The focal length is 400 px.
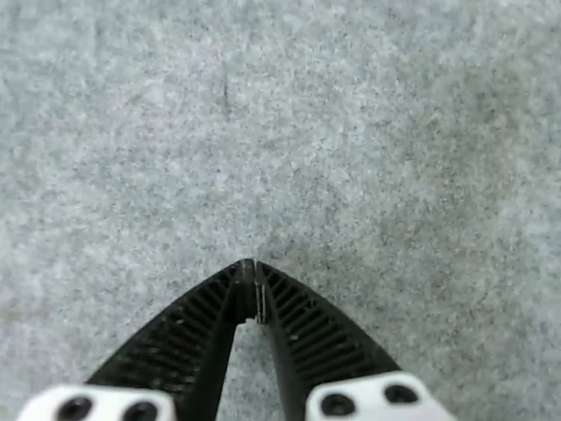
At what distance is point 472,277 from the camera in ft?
0.450

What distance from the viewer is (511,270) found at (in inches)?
5.40

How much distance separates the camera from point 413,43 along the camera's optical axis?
0.149 meters

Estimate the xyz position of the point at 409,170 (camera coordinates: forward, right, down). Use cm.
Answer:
(14.2, 5.0, -1.2)

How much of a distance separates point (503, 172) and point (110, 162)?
0.460ft

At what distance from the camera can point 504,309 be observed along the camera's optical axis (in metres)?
0.135

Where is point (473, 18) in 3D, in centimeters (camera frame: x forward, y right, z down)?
(15.0, 7.6, -7.0)

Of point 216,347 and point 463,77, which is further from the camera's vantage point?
point 463,77

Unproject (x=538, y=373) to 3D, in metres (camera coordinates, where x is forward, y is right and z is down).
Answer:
(0.132, 0.089, 0.056)

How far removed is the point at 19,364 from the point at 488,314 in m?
0.160

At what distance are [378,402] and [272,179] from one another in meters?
0.087

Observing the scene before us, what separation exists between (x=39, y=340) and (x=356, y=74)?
14.6cm

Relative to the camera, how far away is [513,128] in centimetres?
14.4

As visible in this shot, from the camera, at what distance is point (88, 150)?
0.145 metres

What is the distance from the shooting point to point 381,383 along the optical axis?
7.4 cm

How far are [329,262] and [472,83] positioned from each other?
8.4cm

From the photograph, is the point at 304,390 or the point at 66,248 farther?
the point at 66,248

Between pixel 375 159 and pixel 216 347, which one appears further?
pixel 375 159

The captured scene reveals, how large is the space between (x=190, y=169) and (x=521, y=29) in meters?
0.134

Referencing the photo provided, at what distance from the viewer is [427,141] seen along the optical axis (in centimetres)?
14.4

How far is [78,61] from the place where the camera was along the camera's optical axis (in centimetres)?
15.0
